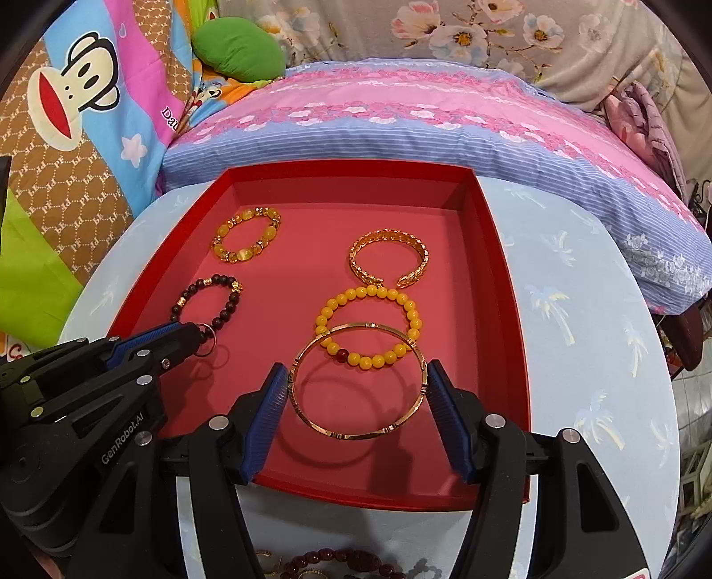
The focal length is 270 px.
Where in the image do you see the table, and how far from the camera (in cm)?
(579, 356), 14.8 cm

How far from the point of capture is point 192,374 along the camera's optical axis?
0.16 meters

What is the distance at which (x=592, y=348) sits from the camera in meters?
0.15

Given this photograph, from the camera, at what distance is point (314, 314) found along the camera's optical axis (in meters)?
0.18

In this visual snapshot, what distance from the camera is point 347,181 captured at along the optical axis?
0.24 meters

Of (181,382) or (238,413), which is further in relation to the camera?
(181,382)

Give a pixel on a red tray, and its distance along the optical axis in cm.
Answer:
(507, 311), 12.6 cm

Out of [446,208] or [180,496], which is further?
[446,208]

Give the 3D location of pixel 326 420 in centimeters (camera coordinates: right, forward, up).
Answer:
(-1.7, 14.2, -6.6)

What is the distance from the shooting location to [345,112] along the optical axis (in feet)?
1.17

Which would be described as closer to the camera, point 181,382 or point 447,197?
point 181,382

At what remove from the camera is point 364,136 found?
31.2cm

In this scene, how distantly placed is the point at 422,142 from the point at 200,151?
1.108 feet

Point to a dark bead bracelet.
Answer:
[209,303]

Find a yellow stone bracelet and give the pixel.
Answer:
(246, 235)

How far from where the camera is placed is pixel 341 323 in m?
0.18

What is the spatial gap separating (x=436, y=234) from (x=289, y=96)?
0.50 meters

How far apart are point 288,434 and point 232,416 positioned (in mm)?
70

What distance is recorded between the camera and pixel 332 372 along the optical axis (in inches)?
6.28

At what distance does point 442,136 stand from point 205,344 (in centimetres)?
34.8

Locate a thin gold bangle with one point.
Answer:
[356, 381]

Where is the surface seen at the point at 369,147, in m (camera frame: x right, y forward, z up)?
(0.015, 0.318, 0.197)

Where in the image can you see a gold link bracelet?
(390, 258)
